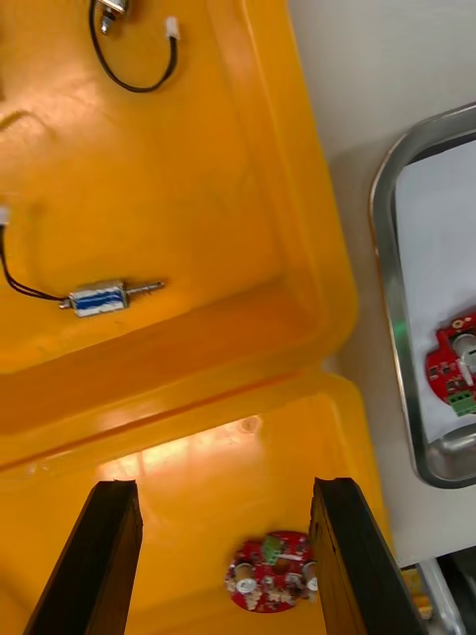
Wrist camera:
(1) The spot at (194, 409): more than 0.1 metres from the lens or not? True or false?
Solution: True.
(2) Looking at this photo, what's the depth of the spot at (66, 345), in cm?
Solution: 24.7 centimetres.
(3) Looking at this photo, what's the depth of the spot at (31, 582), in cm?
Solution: 33.2 centimetres.
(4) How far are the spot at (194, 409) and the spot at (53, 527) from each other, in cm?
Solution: 20.8 centimetres.
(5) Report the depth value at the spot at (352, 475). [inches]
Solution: 8.7 inches.
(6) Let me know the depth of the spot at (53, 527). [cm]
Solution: 30.7 centimetres.
